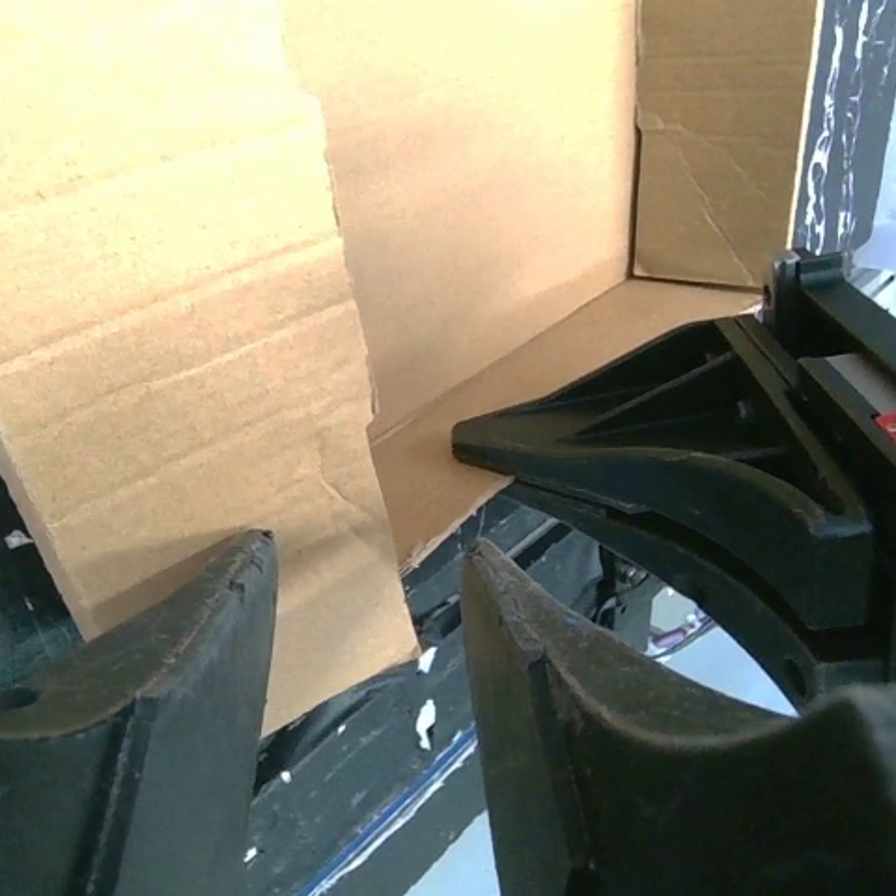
[INFO] the box at pixel (256, 215) forward offset from the fingertips along the tool axis: 0.034 meters.
[INFO] the box at pixel (256, 215) lateral side vs the fingertips: Left.
